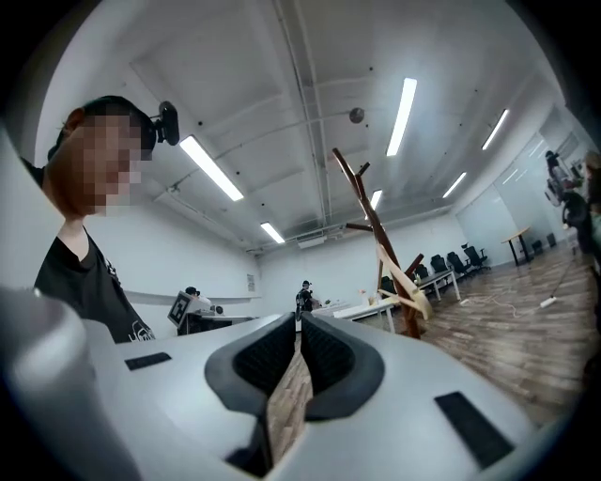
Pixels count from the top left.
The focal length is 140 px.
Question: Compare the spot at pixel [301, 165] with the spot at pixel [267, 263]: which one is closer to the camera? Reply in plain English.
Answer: Closer: the spot at pixel [301, 165]

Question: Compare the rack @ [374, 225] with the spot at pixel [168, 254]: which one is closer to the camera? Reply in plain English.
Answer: Closer: the rack @ [374, 225]

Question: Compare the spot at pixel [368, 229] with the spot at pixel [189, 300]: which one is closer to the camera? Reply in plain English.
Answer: Closer: the spot at pixel [189, 300]

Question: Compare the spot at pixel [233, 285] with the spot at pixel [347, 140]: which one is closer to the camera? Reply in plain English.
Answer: Closer: the spot at pixel [347, 140]

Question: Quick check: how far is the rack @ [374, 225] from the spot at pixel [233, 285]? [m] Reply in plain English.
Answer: approx 3.80 m

